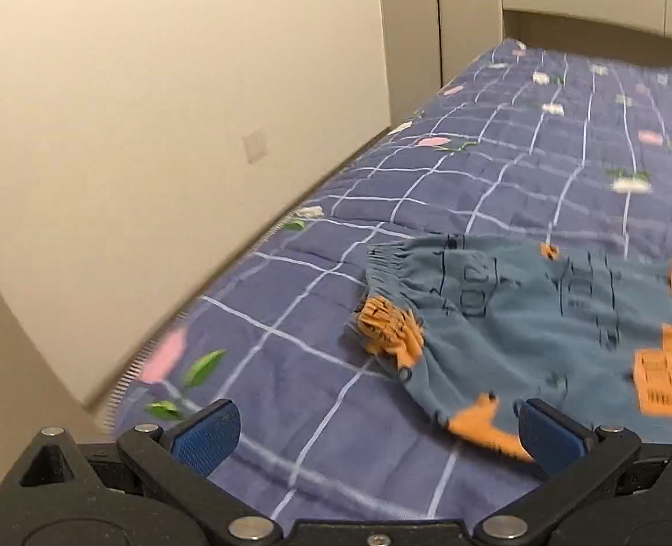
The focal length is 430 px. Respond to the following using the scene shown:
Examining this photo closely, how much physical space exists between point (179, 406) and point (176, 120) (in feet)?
3.49

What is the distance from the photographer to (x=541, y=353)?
244 millimetres

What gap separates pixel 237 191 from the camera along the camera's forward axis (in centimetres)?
139.8

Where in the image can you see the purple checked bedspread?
(548, 161)

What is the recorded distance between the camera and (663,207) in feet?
1.19

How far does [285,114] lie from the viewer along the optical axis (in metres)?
1.49

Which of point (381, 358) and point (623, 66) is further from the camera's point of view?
point (623, 66)

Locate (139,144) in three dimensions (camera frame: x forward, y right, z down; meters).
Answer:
(1.037, -0.528, -0.343)

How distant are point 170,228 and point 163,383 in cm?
102.0

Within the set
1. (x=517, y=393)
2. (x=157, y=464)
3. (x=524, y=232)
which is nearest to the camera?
(x=157, y=464)

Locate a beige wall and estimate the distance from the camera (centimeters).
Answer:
(114, 103), 93.5 centimeters

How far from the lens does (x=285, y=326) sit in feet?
0.96

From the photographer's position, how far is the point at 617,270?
0.29 metres

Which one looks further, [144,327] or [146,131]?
[144,327]

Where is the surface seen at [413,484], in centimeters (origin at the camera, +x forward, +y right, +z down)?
(18.9, 3.6, 10.2)

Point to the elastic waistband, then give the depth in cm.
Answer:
(381, 274), 31.0 cm

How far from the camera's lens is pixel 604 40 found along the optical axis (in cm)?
148.8

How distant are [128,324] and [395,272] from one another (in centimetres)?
105.2

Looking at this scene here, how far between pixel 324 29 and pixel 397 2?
519 millimetres

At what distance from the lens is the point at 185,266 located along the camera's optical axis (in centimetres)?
127.8
